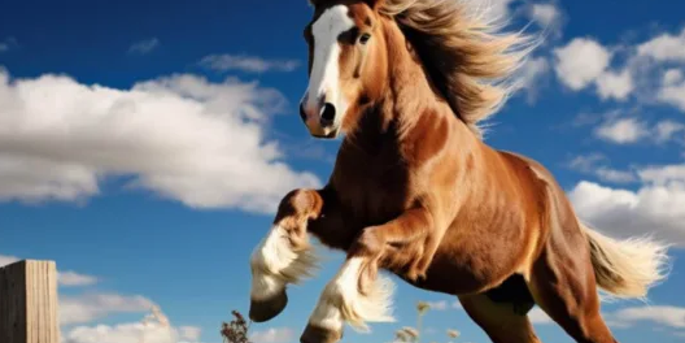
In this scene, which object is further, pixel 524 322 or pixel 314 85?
pixel 524 322

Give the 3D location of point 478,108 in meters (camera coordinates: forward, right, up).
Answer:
(6.20, 0.96, 0.45)

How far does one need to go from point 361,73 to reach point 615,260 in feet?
11.9

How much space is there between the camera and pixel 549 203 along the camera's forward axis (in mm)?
6574

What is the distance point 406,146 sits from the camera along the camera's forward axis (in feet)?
17.0

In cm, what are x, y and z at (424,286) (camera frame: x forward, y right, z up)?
(567, 54, -75)

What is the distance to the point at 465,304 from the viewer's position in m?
6.87

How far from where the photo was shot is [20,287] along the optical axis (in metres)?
3.31

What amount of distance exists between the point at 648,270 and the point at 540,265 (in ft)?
5.91

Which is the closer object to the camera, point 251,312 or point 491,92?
point 251,312

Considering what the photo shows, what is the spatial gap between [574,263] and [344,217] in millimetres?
2285

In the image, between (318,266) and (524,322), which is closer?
(318,266)

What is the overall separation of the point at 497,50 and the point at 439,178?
1.46 metres

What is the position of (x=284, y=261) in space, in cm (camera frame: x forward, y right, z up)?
(455, -30, -47)

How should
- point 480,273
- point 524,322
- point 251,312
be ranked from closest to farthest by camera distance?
point 251,312
point 480,273
point 524,322

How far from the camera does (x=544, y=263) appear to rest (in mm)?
6418

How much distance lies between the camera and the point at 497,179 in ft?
19.6

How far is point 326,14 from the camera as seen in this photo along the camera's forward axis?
493cm

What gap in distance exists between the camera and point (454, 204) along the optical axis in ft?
17.7

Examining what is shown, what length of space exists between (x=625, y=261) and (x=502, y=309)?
142 centimetres

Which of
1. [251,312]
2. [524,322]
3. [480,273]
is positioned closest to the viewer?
[251,312]

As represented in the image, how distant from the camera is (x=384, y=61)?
5125 mm

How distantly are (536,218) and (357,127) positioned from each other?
6.34ft
